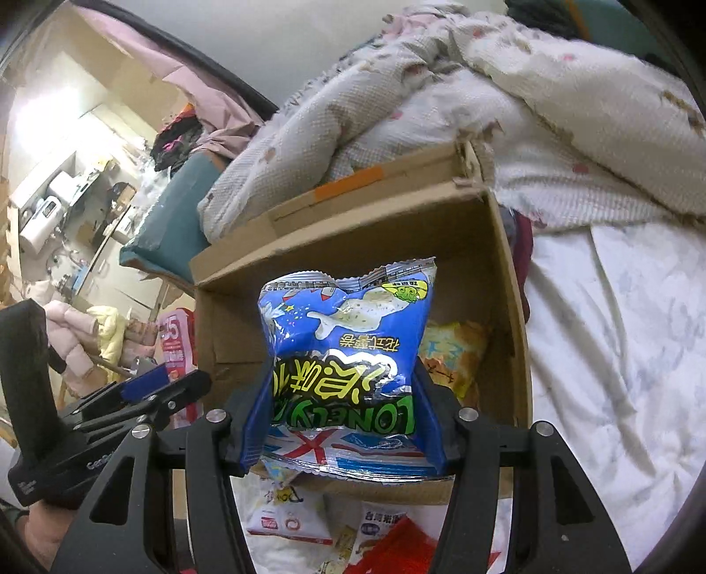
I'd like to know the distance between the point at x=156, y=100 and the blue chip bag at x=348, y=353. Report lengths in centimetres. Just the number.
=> 174.6
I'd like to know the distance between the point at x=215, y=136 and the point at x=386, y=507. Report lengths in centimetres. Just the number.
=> 103.6
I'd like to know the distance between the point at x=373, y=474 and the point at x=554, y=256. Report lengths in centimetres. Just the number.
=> 25.2
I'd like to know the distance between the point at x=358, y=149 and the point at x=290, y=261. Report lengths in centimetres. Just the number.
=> 29.2
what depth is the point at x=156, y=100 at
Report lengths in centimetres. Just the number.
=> 95.8
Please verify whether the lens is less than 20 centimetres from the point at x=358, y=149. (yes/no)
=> no
